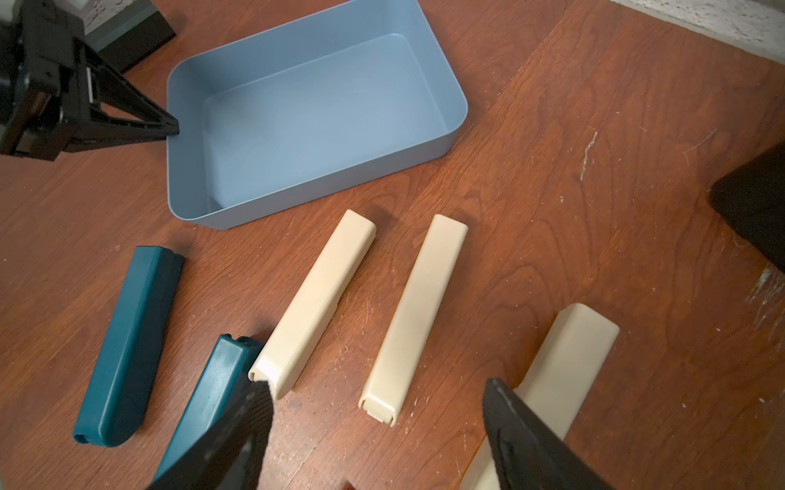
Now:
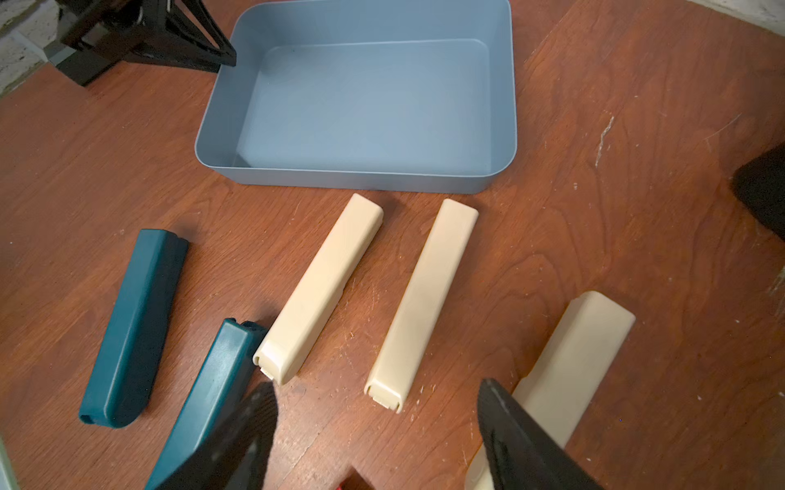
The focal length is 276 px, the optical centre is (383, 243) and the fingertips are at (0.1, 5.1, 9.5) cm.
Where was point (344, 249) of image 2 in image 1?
[339, 261]
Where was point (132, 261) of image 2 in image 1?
[127, 278]
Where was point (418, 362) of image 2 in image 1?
[412, 374]
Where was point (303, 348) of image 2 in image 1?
[299, 363]
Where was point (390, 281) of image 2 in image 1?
[384, 295]
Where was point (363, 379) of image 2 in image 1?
[358, 392]
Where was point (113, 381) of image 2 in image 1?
[107, 400]
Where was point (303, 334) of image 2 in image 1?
[299, 348]
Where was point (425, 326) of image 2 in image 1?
[419, 337]
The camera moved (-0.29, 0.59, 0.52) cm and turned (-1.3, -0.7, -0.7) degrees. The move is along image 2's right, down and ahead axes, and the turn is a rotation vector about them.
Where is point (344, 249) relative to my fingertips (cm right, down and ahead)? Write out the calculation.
In image 1: (339, 261)
Lens distortion: small
Without the rotation = (339, 261) rotated by (1.3, 0.7, 0.7) degrees = (342, 254)
Disparity in y = 254 - 249 = 5 px, too small to triangulate
Depth: about 20.3 cm
Right of the camera = (x - centre x) * depth / focal length = (344 - 383) * 20.3 / 276 = -2.9 cm
Down from the camera = (y - centre y) * depth / focal length = (249 - 243) * 20.3 / 276 = 0.4 cm
Offset = (right, down, depth) - fingertips = (-2.9, 0.4, 20.3) - (0.1, 5.1, 9.5) = (-3.0, -4.7, 10.8) cm
Between the fingers? no
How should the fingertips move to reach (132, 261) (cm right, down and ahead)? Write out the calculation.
In image 1: (127, 278)
Lens distortion: small
Without the rotation = (127, 278) rotated by (1.3, 0.7, 0.7) degrees = (133, 268)
Disparity in y = 268 - 261 = 7 px, too small to triangulate
Depth: about 23.0 cm
Right of the camera = (x - centre x) * depth / focal length = (132 - 383) * 23.0 / 276 = -20.9 cm
Down from the camera = (y - centre y) * depth / focal length = (261 - 243) * 23.0 / 276 = 1.5 cm
Offset = (right, down, depth) - fingertips = (-20.9, 1.5, 23.0) - (0.1, 5.1, 9.5) = (-21.0, -3.6, 13.5) cm
Between the fingers? no
